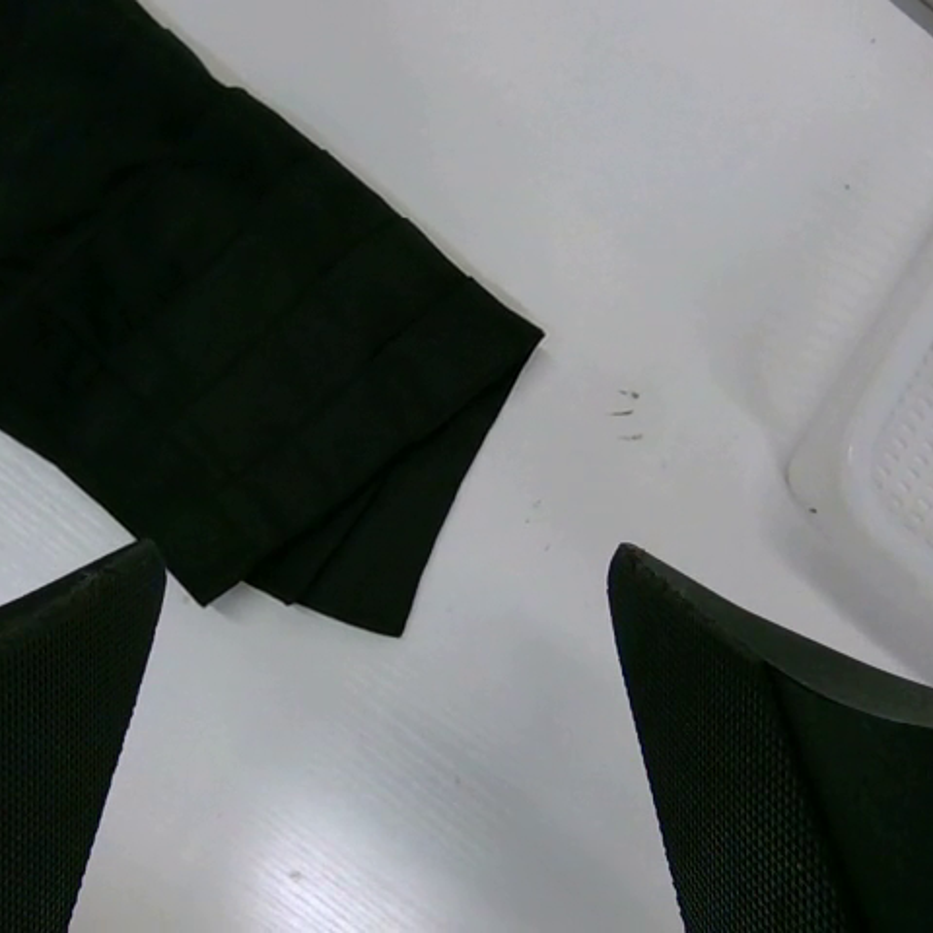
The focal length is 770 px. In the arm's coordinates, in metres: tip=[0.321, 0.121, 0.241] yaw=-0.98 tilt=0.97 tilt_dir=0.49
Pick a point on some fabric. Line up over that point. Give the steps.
Fabric: at (152, 282)
Where the gripper would land: (341, 542)
Offset right in the picture ≈ -0.091 m
Offset up in the picture ≈ 0.121 m
Picture right, in the arm's axes = (cos(yaw), sin(yaw)) = (cos(-0.98), sin(-0.98)) = (0.557, -0.830)
Picture up, in the arm's axes = (-sin(yaw), cos(yaw)) = (0.830, 0.557)
Move = offset right × picture right + offset up × picture up = -0.091 × (0.557, -0.830) + 0.121 × (0.830, 0.557) = (0.050, 0.143) m
New position = tip + move = (0.321, 0.121) + (0.050, 0.143) = (0.371, 0.264) m
Length of the move = √(0.050² + 0.143²) = 0.151 m
Already lined up (within 0.02 m)? 0.151 ≥ 0.02, so no
